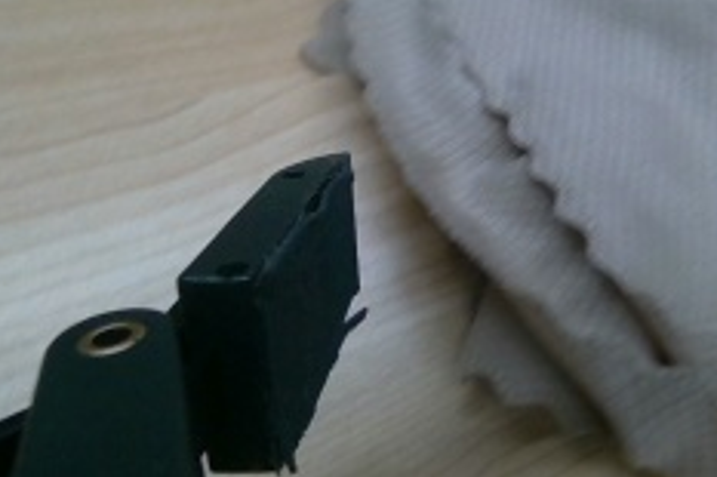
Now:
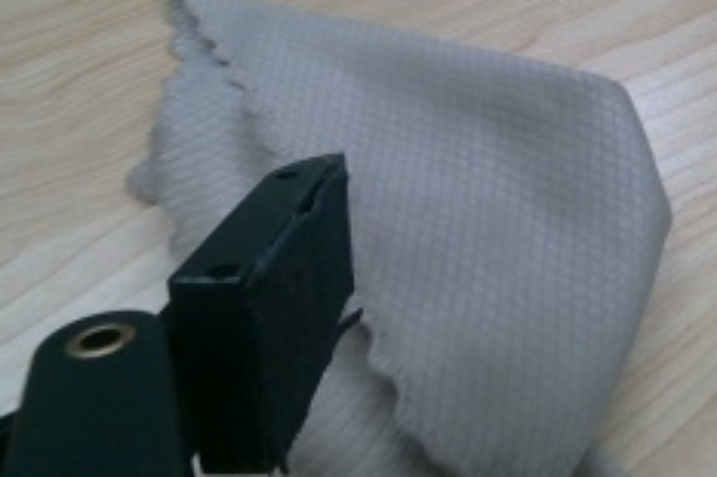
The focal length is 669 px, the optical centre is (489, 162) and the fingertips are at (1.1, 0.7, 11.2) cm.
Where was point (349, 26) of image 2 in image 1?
out of view
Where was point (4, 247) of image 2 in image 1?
[190, 91]
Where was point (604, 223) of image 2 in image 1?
out of view
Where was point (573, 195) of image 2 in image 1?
out of view
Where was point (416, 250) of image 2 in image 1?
[591, 133]
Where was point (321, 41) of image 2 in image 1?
out of view
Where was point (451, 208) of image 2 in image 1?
[617, 104]
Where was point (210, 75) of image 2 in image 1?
out of view
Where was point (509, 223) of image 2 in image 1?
[671, 123]
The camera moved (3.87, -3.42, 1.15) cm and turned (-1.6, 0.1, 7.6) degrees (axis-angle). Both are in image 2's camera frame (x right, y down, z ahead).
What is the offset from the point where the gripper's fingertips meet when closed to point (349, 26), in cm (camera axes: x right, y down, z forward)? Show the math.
Same point in image 1: out of view, so can't triangulate
Estimated depth ≈ 19.4 cm
Right of the camera = (x - centre x) · depth / focal length = (349 - 489) · 19.4 / 669 = -4.1 cm
Down from the camera = (y - centre y) · depth / focal length = (26 - 162) · 19.4 / 669 = -3.9 cm
Offset = (right, down, depth) - fingertips = (-4.1, -3.9, 19.4) - (1.1, 0.7, 11.2) = (-5.2, -4.6, 8.2) cm
Would the fingertips close on that exact spot? no
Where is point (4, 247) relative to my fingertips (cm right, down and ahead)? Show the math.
Same point in image 1: (190, 91)
Lens distortion: small
Without the rotation = (190, 91) rotated by (1.6, -0.1, -7.6) degrees = (180, 112)
Shift in x = 180 - 4 = 176 px
Pixels from centre = 180 - 489 = -309 px
Depth = (focal length · move right - pixels from centre · move ahead) / shift = (669 · 3.87 - (-309) · 1.15) / 176 = (2589.03 - (-355.35)) / 176 = 2944.38 / 176 = 16.7 cm
Right of the camera ≈ -12.3 cm
Down from the camera ≈ 2.2 cm
Offset = (right, down, depth) - fingertips = (-12.3, 2.2, 16.7) - (1.1, 0.7, 11.2) = (-13.4, 1.5, 5.5) cm
Would the fingertips close on that exact spot? no
